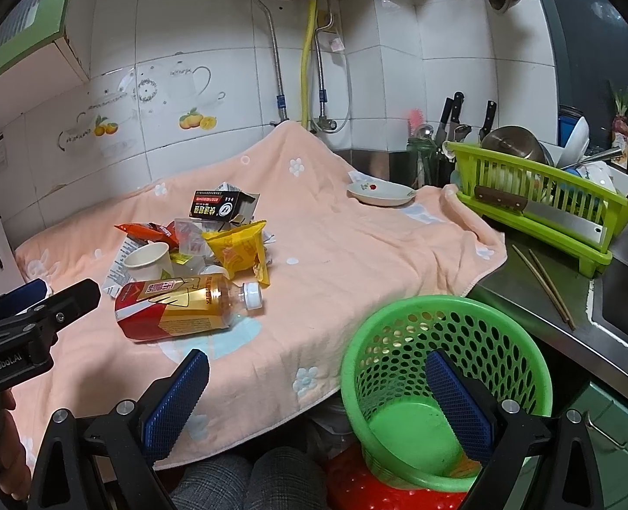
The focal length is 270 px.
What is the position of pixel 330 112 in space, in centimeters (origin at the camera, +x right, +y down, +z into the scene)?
(5.3, -46.1, 77.5)

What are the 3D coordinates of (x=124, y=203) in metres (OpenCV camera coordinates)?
(-0.456, -0.134, 0.522)

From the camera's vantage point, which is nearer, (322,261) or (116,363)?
(116,363)

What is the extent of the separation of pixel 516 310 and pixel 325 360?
0.908 feet

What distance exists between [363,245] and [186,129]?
527 mm

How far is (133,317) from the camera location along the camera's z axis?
0.808ft

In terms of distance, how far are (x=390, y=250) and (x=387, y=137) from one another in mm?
495

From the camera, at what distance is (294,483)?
240 mm

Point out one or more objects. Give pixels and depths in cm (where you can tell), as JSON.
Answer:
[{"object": "green dish rack", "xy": [537, 198], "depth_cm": 37.3}, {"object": "bottle", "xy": [176, 309], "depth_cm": 25.6}, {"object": "green perforated basket", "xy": [404, 423], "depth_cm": 39.2}, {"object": "red stool", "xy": [394, 506]}]

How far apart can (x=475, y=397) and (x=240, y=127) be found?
2.471 ft

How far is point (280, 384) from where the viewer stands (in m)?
0.269

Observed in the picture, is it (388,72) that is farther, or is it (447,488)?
(388,72)

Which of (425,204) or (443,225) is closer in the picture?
(443,225)

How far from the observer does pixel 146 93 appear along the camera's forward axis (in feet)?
1.549

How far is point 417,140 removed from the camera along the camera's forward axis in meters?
0.698

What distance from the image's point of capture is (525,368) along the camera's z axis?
24.6 centimetres

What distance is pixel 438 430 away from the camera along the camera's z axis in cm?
36.7

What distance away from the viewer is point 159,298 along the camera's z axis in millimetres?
255
